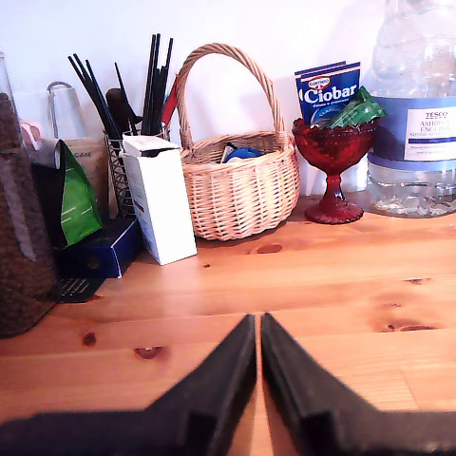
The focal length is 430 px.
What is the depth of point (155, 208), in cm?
52.6
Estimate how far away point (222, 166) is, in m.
0.55
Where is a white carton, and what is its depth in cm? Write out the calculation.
Location: (157, 184)
Endpoints: (148, 137), (169, 262)
Size in the image = √((169 − 148)² + (262 − 137)²) = 127 px
True size ≈ 16.3 cm
Depth = focal length × true size / size in the image = 430 × 16.3 / 127 = 55.2 cm
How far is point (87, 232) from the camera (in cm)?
53.6
